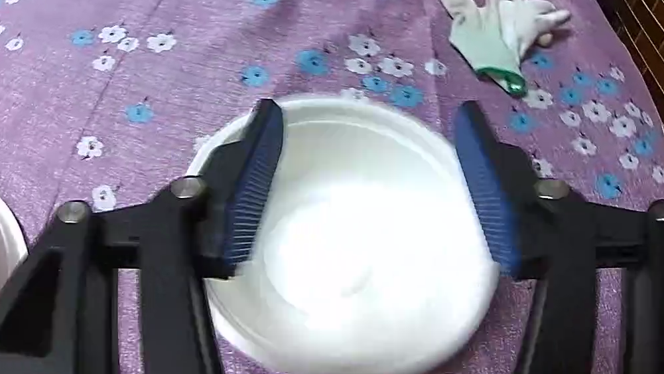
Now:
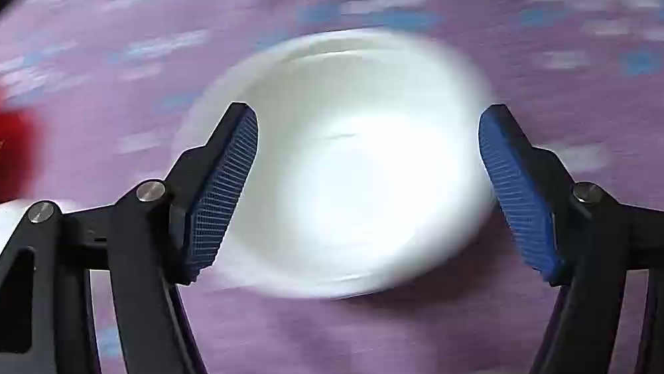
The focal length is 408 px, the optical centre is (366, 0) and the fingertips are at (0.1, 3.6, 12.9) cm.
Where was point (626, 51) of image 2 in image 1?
[596, 171]
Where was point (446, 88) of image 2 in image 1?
[447, 183]
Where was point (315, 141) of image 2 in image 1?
[302, 203]
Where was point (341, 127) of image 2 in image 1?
[331, 195]
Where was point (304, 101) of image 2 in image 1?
[297, 166]
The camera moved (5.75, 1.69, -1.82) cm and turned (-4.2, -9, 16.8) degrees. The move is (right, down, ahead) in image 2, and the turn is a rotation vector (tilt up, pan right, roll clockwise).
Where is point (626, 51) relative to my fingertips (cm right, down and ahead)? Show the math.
Match in image 1: (596, 171)
Lens distortion: too large to triangulate
Depth by eye ≈ 25.1 cm
Right of the camera ≈ 18.8 cm
Down from the camera ≈ 3.7 cm
Offset = (right, down, depth) − fingertips = (18.8, 3.7, 25.1) − (0.1, 3.6, 12.9) = (18.7, 0.1, 12.2) cm
Between the fingers? no
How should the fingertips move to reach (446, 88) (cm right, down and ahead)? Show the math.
Match in image 1: (447, 183)
Lens distortion: too large to triangulate
Depth by eye ≈ 21.7 cm
Right of the camera ≈ 4.4 cm
Down from the camera ≈ 4.8 cm
Offset = (right, down, depth) − fingertips = (4.4, 4.8, 21.7) − (0.1, 3.6, 12.9) = (4.3, 1.2, 8.8) cm
Between the fingers? no
